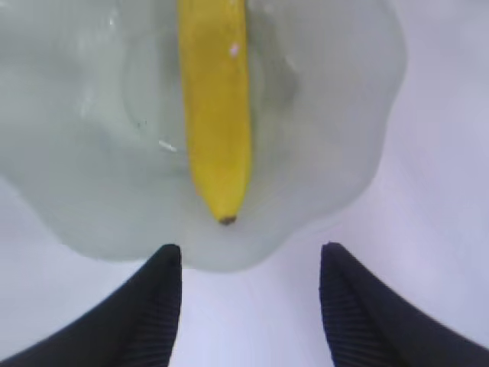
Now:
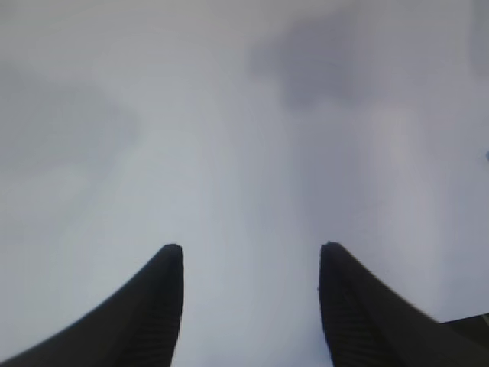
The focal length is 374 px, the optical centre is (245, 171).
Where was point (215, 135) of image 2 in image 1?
out of view
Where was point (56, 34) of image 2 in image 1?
out of view
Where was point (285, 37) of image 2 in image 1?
out of view
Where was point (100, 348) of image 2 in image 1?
on the gripper
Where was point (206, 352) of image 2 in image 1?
out of view
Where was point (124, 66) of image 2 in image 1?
out of view
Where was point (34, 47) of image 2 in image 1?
out of view
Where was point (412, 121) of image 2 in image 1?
out of view
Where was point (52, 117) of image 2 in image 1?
out of view
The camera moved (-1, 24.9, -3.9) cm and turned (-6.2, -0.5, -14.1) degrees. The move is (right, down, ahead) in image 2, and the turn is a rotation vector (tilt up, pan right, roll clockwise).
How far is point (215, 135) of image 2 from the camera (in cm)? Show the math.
Match in image 1: out of view, so can't triangulate
Depth ~ 29.5 cm
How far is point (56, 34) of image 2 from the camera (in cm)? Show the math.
Match in image 1: out of view, so can't triangulate
Depth ~ 28.4 cm
